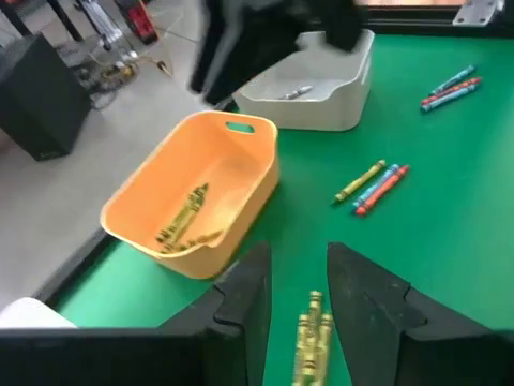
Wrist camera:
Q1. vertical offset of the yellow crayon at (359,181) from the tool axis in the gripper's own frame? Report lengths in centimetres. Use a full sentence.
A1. In the gripper's frame, the vertical correction needed to align with the yellow crayon at (359,181) is 7.0cm down.

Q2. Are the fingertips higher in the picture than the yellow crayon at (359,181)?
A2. No.

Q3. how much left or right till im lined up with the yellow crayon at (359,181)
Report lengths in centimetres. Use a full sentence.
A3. The arm's lateral step to align the jaws with the yellow crayon at (359,181) is 9.7cm to the right.

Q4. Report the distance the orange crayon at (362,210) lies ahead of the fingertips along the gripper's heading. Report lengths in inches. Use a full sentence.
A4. The forward offset of the orange crayon at (362,210) from the gripper's fingertips along the tool axis is 10.4in.

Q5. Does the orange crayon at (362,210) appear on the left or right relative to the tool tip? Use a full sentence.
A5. Horizontally, the orange crayon at (362,210) is offset from the gripper to the right.

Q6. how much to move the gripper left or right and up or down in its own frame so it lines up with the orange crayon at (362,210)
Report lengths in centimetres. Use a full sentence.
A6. To line the gripper up with the orange crayon at (362,210) in its own frame, it should move 9.4cm to the right and 9.3cm down.

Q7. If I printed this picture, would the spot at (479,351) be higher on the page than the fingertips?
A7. No.

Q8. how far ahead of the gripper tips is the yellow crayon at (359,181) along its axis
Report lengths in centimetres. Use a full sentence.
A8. The yellow crayon at (359,181) lies ahead of the gripper tips, along the gripper axis, by 30.1cm.

